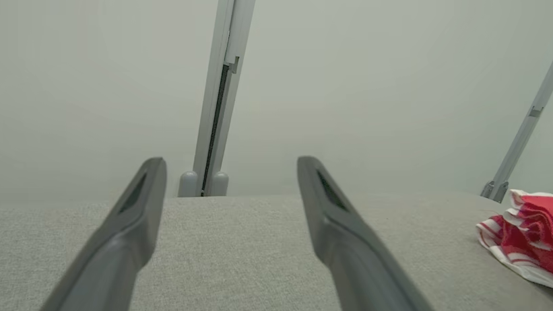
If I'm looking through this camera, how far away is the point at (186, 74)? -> The distance between the lens and the point at (186, 74) is 24.7 inches.
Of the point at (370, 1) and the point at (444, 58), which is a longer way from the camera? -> Given the point at (370, 1) and the point at (444, 58), the farther one from the lens is the point at (444, 58).
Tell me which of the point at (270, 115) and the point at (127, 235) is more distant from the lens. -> Ranking the point at (270, 115) and the point at (127, 235) by depth, the farther comes out as the point at (270, 115).
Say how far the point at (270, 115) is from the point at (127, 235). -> In the real scene, the point at (270, 115) and the point at (127, 235) are separated by 27.0 inches, point to point.
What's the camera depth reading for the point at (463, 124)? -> The point at (463, 124) lies at roughly 40.8 inches from the camera.
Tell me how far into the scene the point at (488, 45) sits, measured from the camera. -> The distance from the camera to the point at (488, 45) comes out to 36.7 inches.
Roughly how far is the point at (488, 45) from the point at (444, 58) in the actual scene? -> The direct distance between the point at (488, 45) and the point at (444, 58) works out to 5.9 inches.
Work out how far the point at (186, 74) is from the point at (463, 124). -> As the crow flies, the point at (186, 74) to the point at (463, 124) is 32.9 inches.
